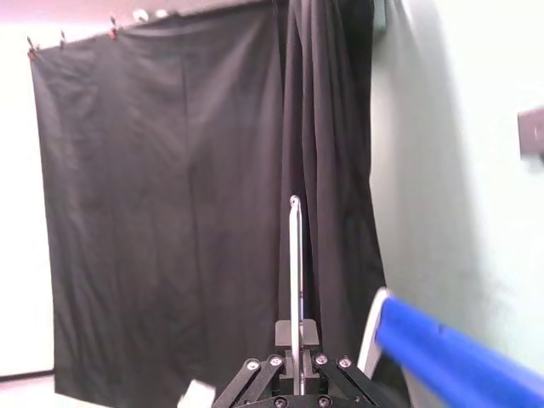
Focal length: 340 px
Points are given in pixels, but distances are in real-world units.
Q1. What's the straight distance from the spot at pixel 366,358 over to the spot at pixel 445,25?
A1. 0.874 m

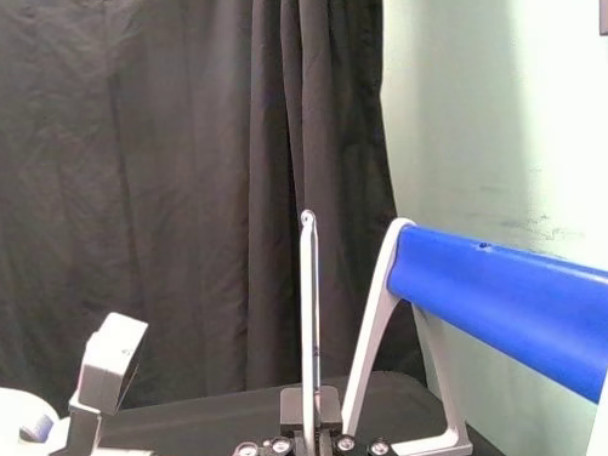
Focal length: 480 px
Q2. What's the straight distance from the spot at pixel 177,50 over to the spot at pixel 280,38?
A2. 0.315 m

